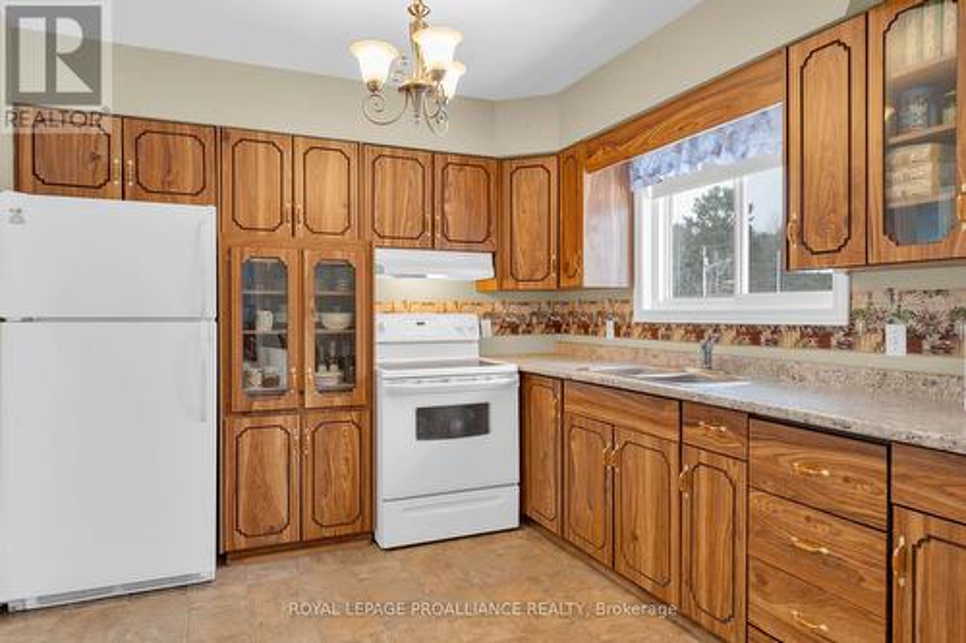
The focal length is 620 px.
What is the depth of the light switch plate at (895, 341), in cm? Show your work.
Edges: (896, 323), (896, 356)
Real span: about 11.4 cm
Span in pixels = 356 - 323 = 33 px
Depth = focal length * real span / span in pixels = 620 * 11.4 / 33 = 214.2 cm
